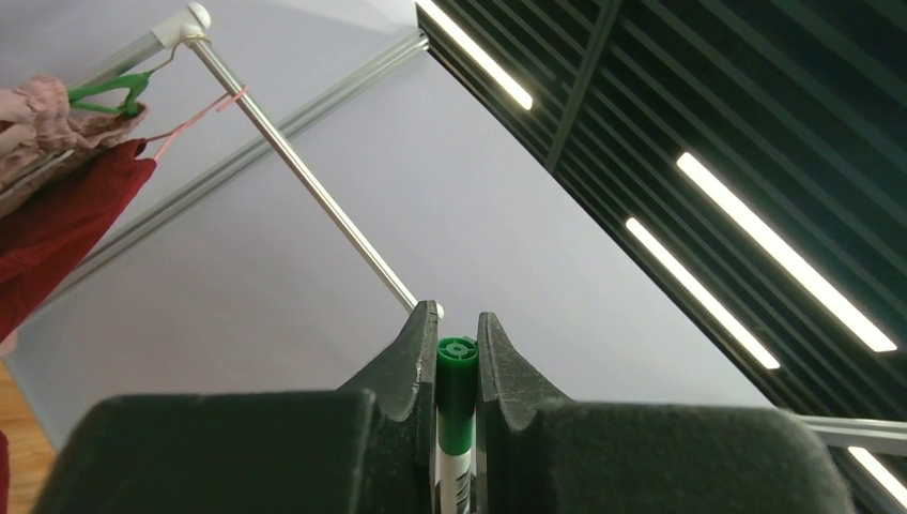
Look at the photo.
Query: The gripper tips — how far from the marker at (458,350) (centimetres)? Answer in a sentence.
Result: The gap from the gripper tips to the marker at (458,350) is around 2.5 cm.
